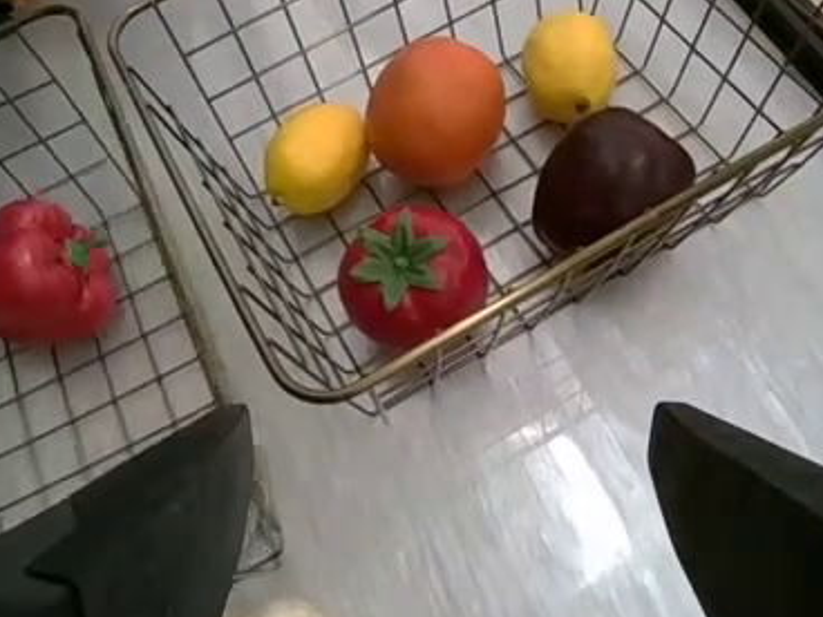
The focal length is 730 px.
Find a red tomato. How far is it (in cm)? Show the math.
Position in the image: (412, 280)
Opposite edges: (348, 308), (472, 237)
Apparent span = √((472 − 348)² + (308 − 237)²) = 143 px
Real span ≈ 6.6 cm
Distance = focal length × real span / apparent span = 730 × 6.6 / 143 = 33.7 cm
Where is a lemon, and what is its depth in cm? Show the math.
Position in the image: (571, 61)
Opposite edges: (526, 81), (615, 51)
Apparent span = √((615 − 526)² + (81 − 51)²) = 94 px
Real span ≈ 4.9 cm
Distance = focal length × real span / apparent span = 730 × 4.9 / 94 = 38.1 cm
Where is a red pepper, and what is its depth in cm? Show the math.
Position in the image: (34, 267)
Opposite edges: (38, 200), (38, 343)
Apparent span = 343 − 200 = 143 px
Real span ≈ 7.4 cm
Distance = focal length × real span / apparent span = 730 × 7.4 / 143 = 37.8 cm
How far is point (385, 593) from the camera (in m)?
0.332
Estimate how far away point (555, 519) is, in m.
0.334
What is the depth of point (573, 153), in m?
0.338
